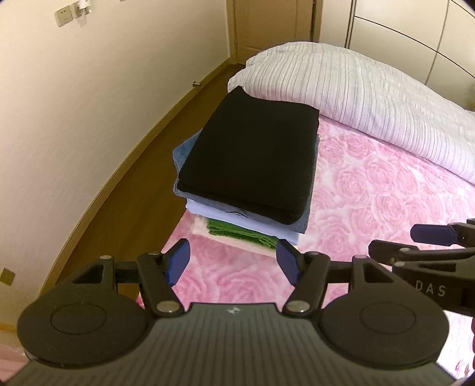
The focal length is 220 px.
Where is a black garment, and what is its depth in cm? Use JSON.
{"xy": [251, 158], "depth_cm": 36.4}
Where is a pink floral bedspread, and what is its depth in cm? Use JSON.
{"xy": [373, 189], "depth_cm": 55.2}
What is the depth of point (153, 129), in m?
1.457
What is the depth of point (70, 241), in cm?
101.6
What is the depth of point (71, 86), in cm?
74.5
